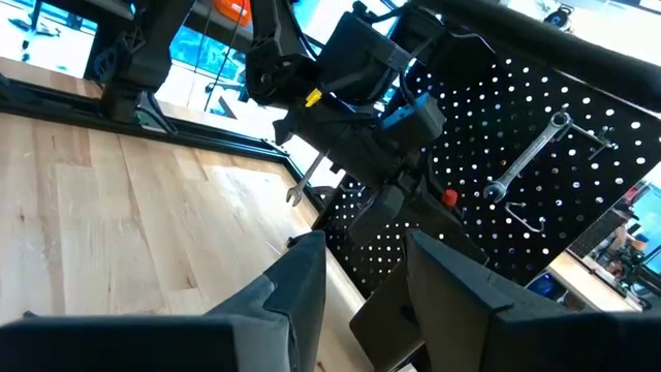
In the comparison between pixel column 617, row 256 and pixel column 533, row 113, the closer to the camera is pixel column 533, row 113.
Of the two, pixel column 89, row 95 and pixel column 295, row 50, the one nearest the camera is pixel column 295, row 50.
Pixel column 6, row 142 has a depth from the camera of 432 millimeters.
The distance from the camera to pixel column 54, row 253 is 349 millimeters.
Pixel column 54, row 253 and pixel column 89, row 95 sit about 388 millimeters from each other.
